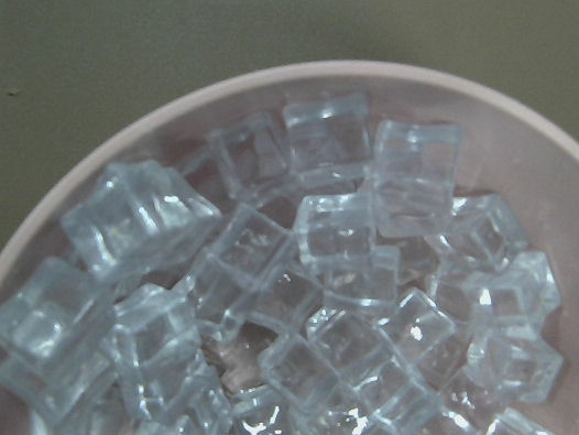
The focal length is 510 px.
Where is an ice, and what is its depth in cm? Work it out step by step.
Location: (434, 145)
Endpoints: (374, 177), (454, 182)
Span in the image = sqrt((454 - 374)**2 + (182 - 177)**2) = 80 px
Physical span ~ 2.4 cm
Depth = focal length * physical span / span in the image = 510 * 2.4 / 80 = 15.3 cm
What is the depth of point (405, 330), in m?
0.181
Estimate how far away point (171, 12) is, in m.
0.212
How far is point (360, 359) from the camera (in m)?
0.181
